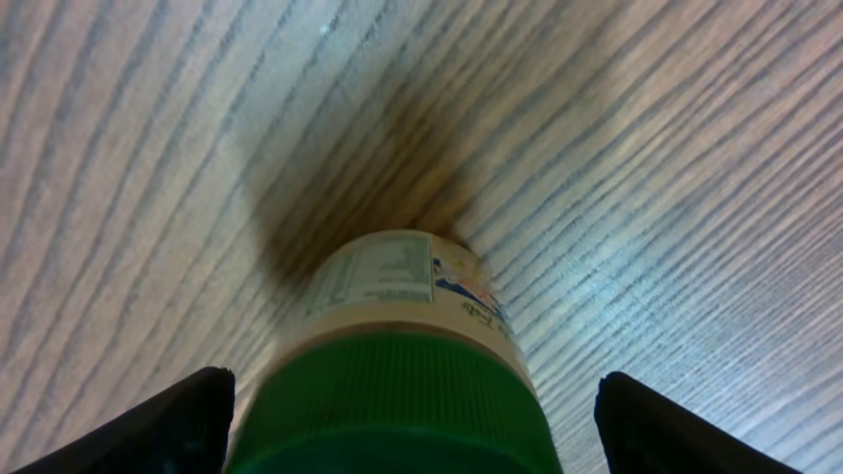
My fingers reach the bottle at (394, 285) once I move 0.2 in to the left, 0.8 in up and 0.6 in forward.
